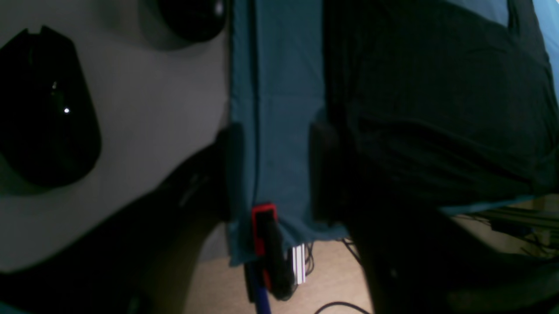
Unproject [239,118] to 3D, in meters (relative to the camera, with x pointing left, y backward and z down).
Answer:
(0.049, -0.258, -0.044)

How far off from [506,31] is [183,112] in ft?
2.007

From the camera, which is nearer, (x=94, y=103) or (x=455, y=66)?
(x=94, y=103)

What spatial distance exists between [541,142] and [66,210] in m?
0.803

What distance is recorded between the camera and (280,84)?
0.278m

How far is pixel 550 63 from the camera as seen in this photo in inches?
20.33

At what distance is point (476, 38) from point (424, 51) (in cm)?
13.9

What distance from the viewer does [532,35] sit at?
19.22 inches

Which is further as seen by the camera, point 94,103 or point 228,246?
point 228,246

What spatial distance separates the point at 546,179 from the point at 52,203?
83.1 centimetres

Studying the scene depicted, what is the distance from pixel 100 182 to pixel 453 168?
0.484 m

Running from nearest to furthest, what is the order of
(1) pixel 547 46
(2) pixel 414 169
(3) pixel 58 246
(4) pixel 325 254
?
(3) pixel 58 246, (2) pixel 414 169, (1) pixel 547 46, (4) pixel 325 254

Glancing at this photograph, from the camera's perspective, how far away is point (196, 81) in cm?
24.1

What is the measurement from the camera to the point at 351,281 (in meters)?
1.160

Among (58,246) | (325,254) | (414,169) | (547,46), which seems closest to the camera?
(58,246)

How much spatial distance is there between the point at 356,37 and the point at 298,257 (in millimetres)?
293

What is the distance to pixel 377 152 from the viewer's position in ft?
1.089

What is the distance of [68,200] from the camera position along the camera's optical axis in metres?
0.203

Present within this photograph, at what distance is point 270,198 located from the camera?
27.0 cm

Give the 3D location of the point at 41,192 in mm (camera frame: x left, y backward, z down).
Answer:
(204, -196, 28)

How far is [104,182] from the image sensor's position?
21.3cm

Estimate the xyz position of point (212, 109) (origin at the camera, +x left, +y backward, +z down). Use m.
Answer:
(0.075, -0.248, -0.052)

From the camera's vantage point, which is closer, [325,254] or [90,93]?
[90,93]
